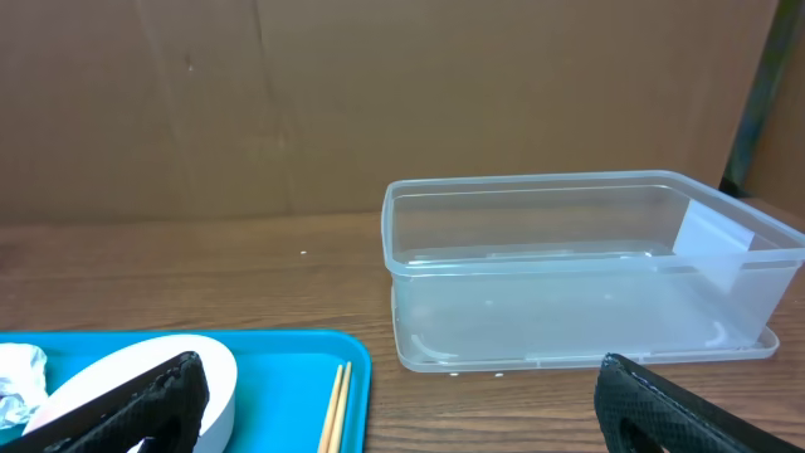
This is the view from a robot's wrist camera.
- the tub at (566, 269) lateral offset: right 115 mm
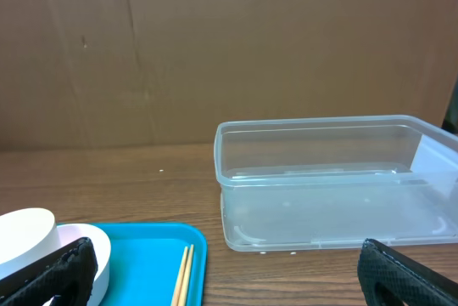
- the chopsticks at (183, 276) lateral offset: left 47 mm
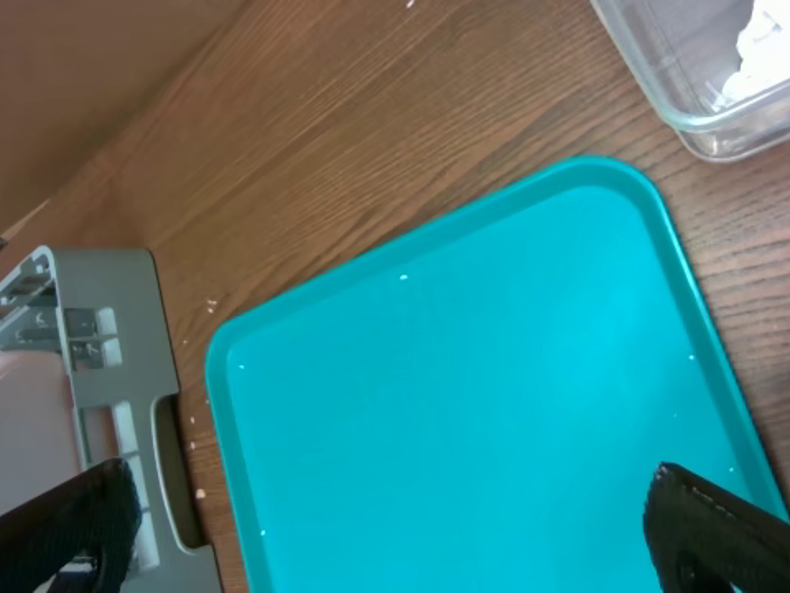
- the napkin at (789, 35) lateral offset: right 184 mm
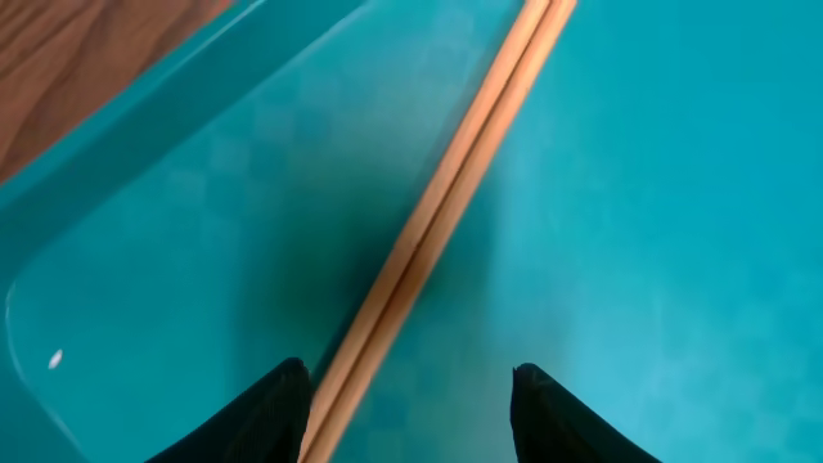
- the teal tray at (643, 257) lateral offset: right 76 mm
